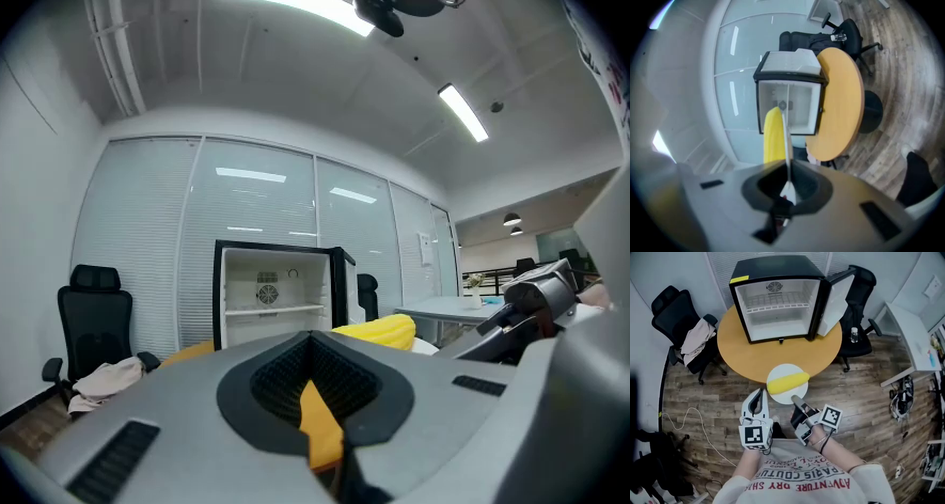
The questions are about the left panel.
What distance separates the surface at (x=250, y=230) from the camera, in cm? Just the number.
112.5
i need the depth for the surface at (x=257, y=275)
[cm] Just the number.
64.9
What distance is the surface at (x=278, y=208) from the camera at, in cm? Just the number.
124.7
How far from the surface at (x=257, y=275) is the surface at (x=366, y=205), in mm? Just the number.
1450
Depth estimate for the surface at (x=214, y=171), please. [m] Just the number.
1.072
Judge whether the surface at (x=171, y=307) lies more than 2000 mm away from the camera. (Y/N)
N.
